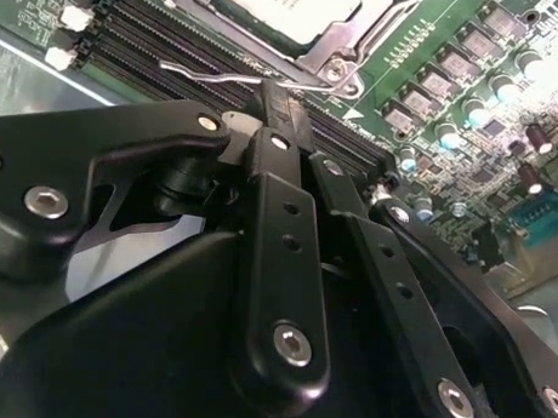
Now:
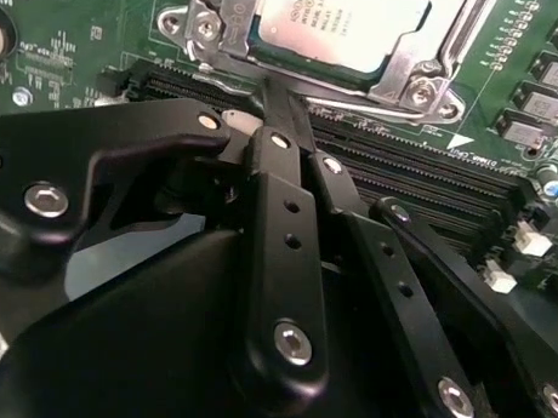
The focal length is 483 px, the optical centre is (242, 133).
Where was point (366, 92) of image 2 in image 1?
[295, 59]
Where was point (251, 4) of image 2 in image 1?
out of view
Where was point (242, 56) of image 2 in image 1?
[203, 3]
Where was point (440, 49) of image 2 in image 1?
[359, 41]
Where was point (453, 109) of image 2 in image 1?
[354, 89]
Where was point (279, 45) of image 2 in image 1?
[237, 2]
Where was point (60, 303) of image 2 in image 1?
on the gripper
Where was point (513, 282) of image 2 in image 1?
hidden
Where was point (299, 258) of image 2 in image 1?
on the gripper
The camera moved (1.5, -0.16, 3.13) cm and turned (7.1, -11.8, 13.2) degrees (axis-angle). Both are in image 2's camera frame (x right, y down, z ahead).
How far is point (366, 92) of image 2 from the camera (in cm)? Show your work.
Same point in image 1: (295, 59)
Lens distortion: small
Without the rotation = (295, 59) rotated by (-7.1, 11.8, -13.2) degrees = (385, 95)
Disparity in x = 385 − 366 = 19 px
Pixels from centre = 385 − 242 = 143 px
Depth = (focal length × move right − pixels from centre × move ahead) / disparity = (483 × 1.5 − 143 × 3.13) / 19 = (724.5 − 447.59) / 19 = 276.91 / 19 = 14.6 cm
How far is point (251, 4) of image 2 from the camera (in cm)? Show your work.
Same point in image 1: out of view, so can't triangulate
Depth ≈ 14.3 cm
